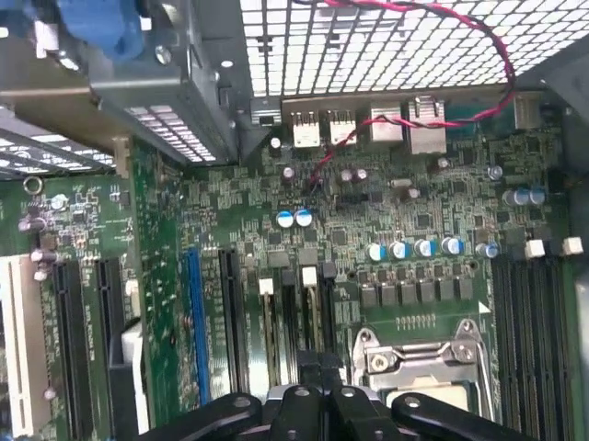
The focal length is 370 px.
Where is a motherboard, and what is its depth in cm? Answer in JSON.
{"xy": [199, 280], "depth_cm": 18.5}
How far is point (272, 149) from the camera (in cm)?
18.8
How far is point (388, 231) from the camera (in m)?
0.193
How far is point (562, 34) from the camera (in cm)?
11.6
